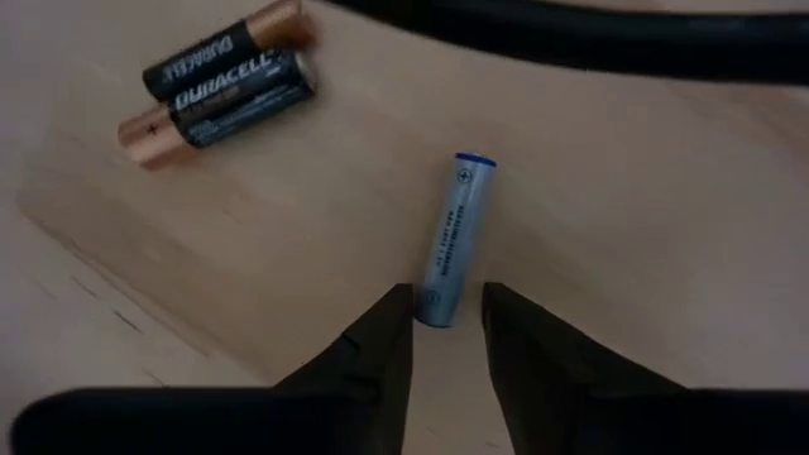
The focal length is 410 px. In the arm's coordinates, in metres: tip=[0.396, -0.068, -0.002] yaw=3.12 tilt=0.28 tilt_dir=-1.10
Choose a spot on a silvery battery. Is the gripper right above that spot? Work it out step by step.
Silvery battery: at (453, 244)
Where the gripper would land: (445, 302)
Gap right in the picture ≈ 0.003 m
Gap up in the picture ≈ 0.017 m
Picture right, in the arm's axes = (cos(yaw), sin(yaw)) = (cos(3.12), sin(3.12)) = (-1.000, 0.022)
Picture up, in the arm's axes = (-sin(yaw), cos(yaw)) = (-0.022, -1.000)
Move = gap right × picture right + gap up × picture up = 0.003 × (-1.000, 0.022) + 0.017 × (-0.022, -1.000) = (-0.003, -0.017) m
Target = tip + move = (0.396, -0.068) + (-0.003, -0.017) = (0.393, -0.085) m
Distance to move = √((-0.003)² + (-0.017)²) = 0.017 m
Lined up (within 0.02 m)? 0.017 < 0.02, so yes
